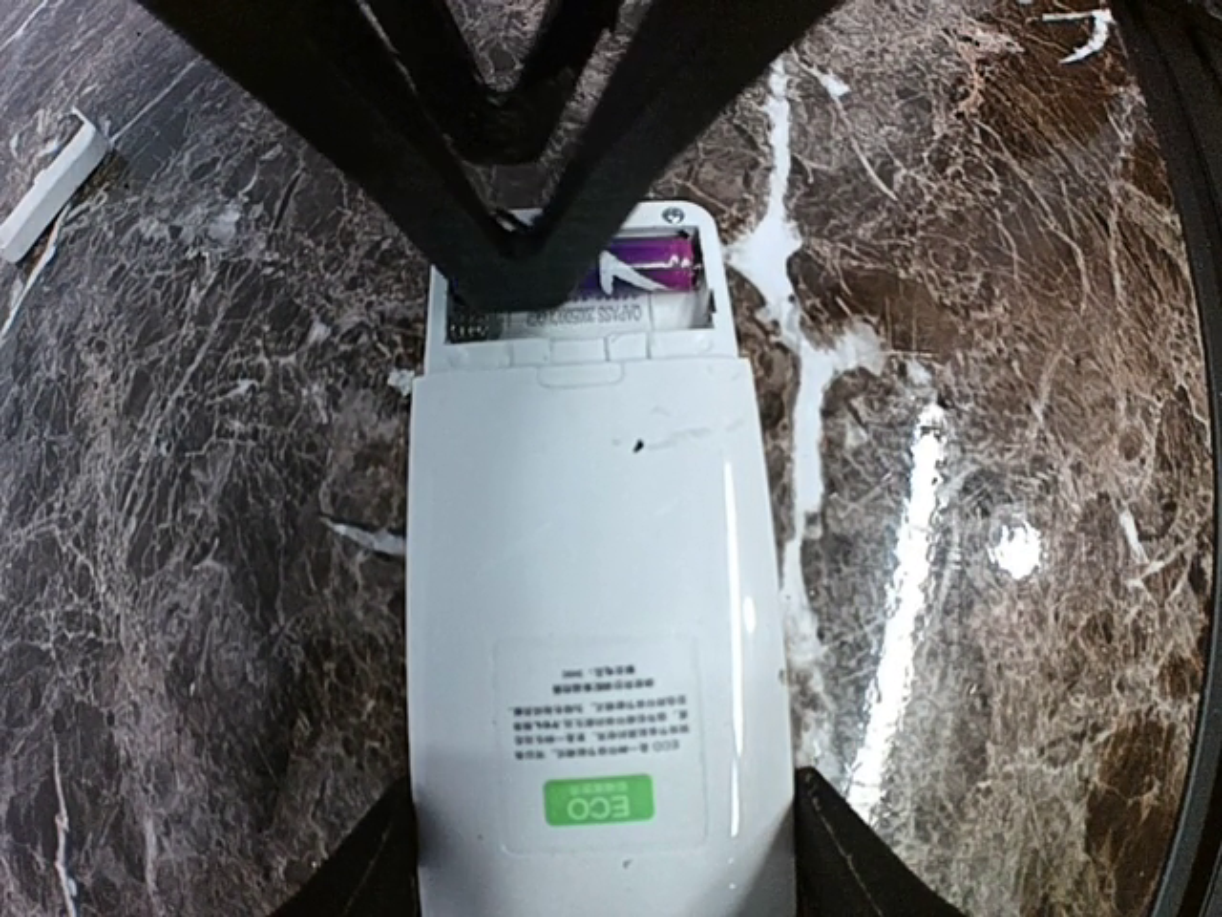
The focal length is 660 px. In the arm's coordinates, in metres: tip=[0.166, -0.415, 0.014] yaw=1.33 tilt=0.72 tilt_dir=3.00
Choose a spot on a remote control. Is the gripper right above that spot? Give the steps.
Remote control: at (592, 633)
Spot straight below the gripper: (610, 808)
Offset right in the picture ≈ -0.001 m
Offset up in the picture ≈ 0.028 m
Picture right, in the arm's axes = (cos(yaw), sin(yaw)) = (cos(1.33), sin(1.33)) = (0.238, 0.971)
Picture up, in the arm's axes = (-sin(yaw), cos(yaw)) = (-0.971, 0.238)
Move = offset right · picture right + offset up · picture up = -0.001 · (0.238, 0.971) + 0.028 · (-0.971, 0.238) = (-0.027, 0.006) m
Target = tip + move = (0.166, -0.415) + (-0.027, 0.006) = (0.139, -0.409) m
Length of the move = √((-0.027)² + 0.006²) = 0.028 m
Lined up (within 0.02 m)? 0.028 ≥ 0.02, so no
